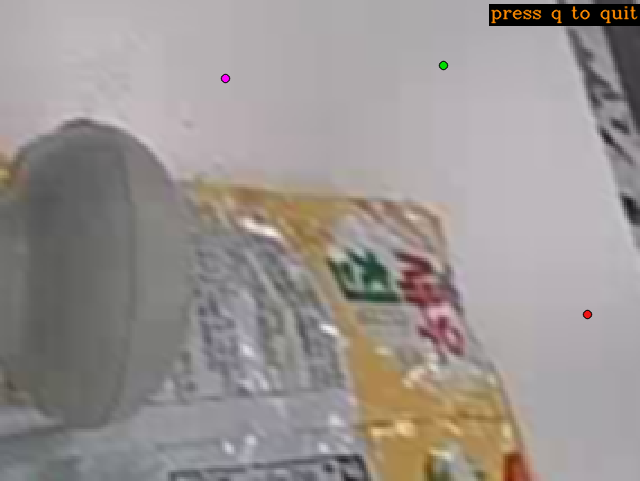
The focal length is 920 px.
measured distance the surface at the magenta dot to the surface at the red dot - 284 millimetres
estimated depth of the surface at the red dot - 570 millimetres
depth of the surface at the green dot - 545 millimetres
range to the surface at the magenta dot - 399 millimetres
